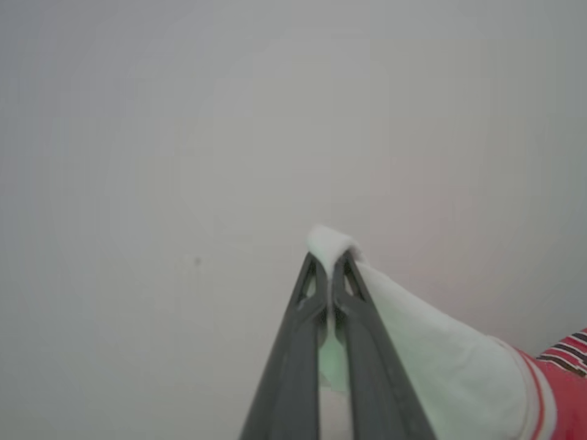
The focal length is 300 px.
In this image, the depth of the spot at (261, 111) is roughly 30.0 cm.
The camera's distance to the spot at (32, 24) comes out to 32.7 cm.
The camera is separated from the spot at (369, 73) by 29.4 cm.
